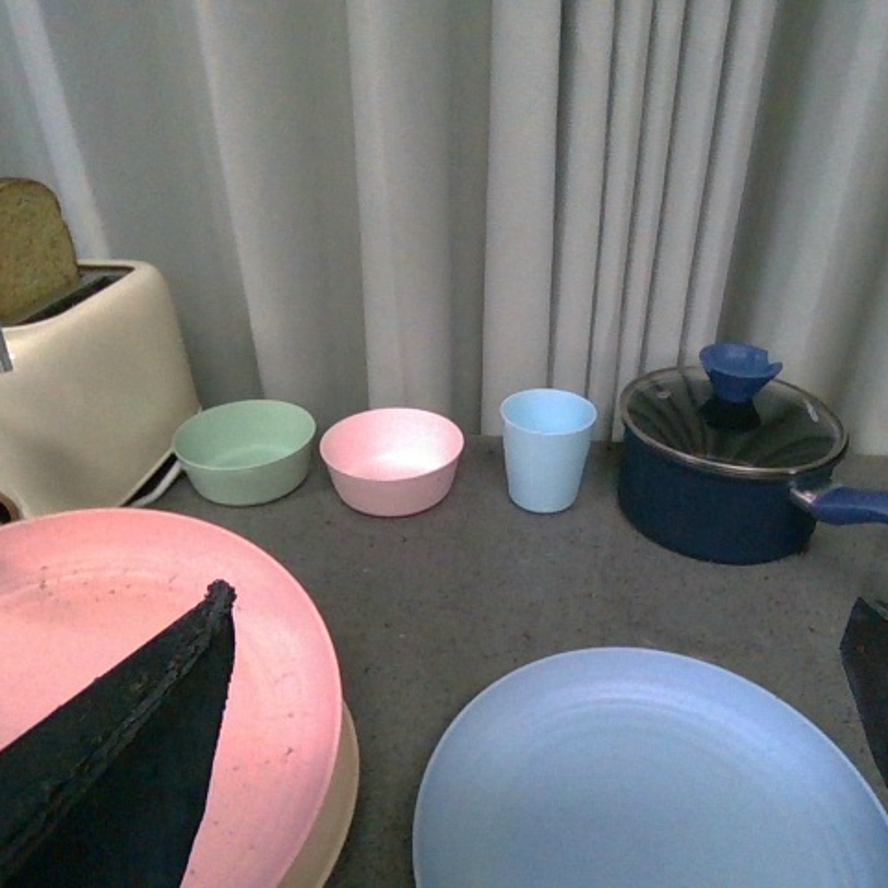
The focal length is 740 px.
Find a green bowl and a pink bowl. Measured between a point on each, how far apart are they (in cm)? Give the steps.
Green bowl: at (243, 452), depth ≈ 65.7 cm
Pink bowl: at (391, 457), depth ≈ 64.6 cm
Difference across the image ≈ 13.3 cm
Depth difference = 65.7 - 64.6 = 1.1 cm
Straight-line distance = √(difference across the image² + depth difference²) = √(13.3² + 1.1²) = 13.3 cm
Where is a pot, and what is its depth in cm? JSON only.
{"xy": [733, 452], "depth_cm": 52.0}
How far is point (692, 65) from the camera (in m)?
0.526
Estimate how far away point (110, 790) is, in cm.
7.0
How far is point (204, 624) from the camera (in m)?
0.090
